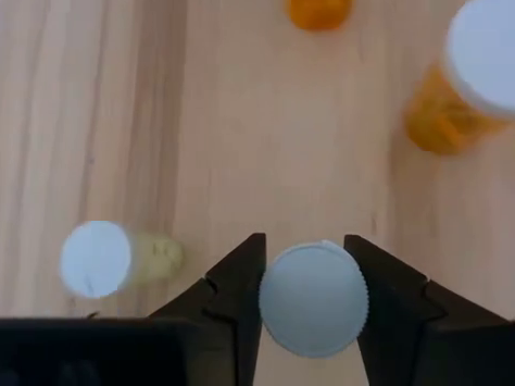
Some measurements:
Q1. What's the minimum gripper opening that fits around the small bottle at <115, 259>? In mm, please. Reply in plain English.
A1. Side to side, the width of the small bottle at <115, 259> is about 21 millimeters.

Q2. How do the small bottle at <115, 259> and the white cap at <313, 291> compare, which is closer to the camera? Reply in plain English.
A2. For the small bottle at <115, 259> versus the white cap at <313, 291>, closer to the camera is the white cap.

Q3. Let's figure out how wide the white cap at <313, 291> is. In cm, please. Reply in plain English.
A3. The breadth of the white cap at <313, 291> is about 2.5 centimeters.

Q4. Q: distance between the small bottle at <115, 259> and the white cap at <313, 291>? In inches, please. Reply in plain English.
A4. A straight line from the small bottle at <115, 259> to the white cap at <313, 291> would be 2.8 inches long.

